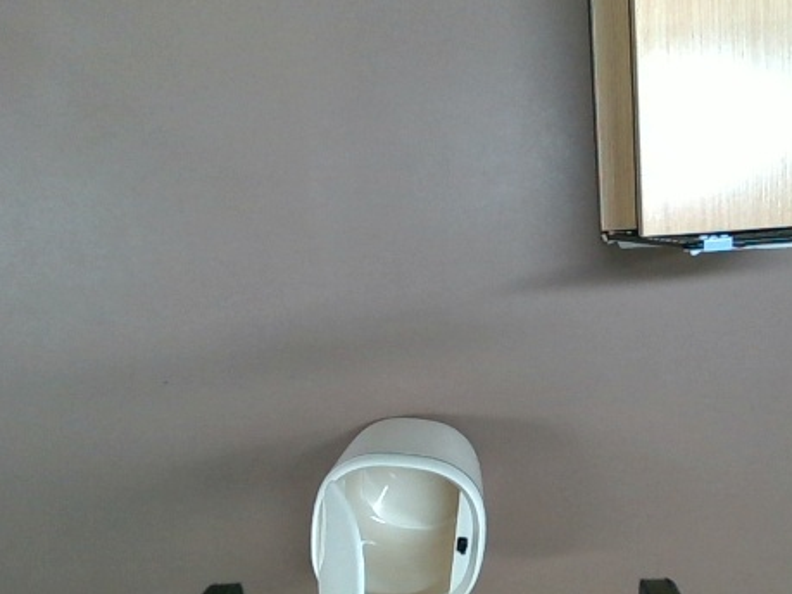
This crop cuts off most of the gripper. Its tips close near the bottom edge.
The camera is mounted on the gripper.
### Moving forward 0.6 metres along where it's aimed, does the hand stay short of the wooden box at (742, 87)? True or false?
false

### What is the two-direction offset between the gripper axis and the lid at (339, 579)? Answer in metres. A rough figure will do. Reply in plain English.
To line the gripper up with the lid at (339, 579) in its own frame, it should move 0.11 metres left and 0.16 metres down.

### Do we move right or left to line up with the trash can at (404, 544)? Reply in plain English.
Measured against the claw, the trash can at (404, 544) lies left.

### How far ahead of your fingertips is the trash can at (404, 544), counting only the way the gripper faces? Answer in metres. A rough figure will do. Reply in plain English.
To be level with the trash can at (404, 544), the gripper must still advance 0.41 metres.

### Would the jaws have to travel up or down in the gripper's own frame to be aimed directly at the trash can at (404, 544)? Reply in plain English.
For pointing at the trash can at (404, 544), the required vertical shift in the end effector's frame is down.

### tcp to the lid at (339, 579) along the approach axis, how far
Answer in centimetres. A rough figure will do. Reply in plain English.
The approach depth from the fingertips to the lid at (339, 579) is about 33 centimetres.

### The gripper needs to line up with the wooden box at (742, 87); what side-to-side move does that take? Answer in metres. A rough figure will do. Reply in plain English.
The lateral move that lines the hand up with the wooden box at (742, 87) is 0.18 metres right.

